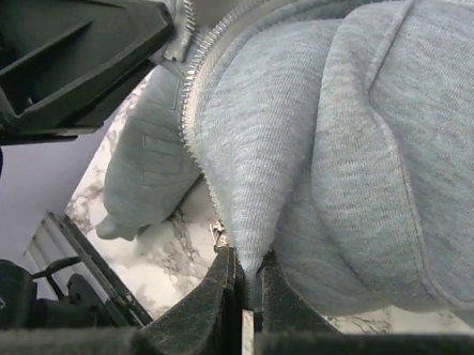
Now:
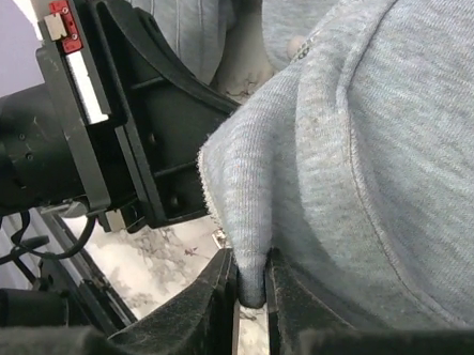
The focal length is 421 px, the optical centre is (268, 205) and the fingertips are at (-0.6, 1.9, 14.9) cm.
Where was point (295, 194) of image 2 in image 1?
[302, 198]
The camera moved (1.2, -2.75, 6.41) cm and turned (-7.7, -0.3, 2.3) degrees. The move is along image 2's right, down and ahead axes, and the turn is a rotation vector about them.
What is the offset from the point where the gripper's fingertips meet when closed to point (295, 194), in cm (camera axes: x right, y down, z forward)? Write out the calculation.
Match in image 1: (302, 198)
Lens distortion: small
Corrected for the turn = (302, 198) rotated by (7.7, 0.3, -2.3) degrees = (303, 140)
Shift in y = 140 - 194 = -54 px
Pixels from centre = 140 - 205 = -65 px
Depth = (focal length * move down - pixels from centre * move ahead) / shift = (421 * (-2.75) - (-65) * 6.41) / (-54) = (-1157.75 - (-416.65)) / (-54) = -741.1 / (-54) = 13.7 cm
Right of the camera = (x - centre x) * depth / focal length = (295 - 268) * 13.7 / 421 = 0.9 cm
Down from the camera = (y - centre y) * depth / focal length = (194 - 205) * 13.7 / 421 = -0.4 cm
From the fingertips = (right, down, depth) - fingertips = (0.9, -0.4, 13.7) - (-0.6, 1.9, 14.9) = (1.5, -2.3, -1.2) cm
Between the fingers? no
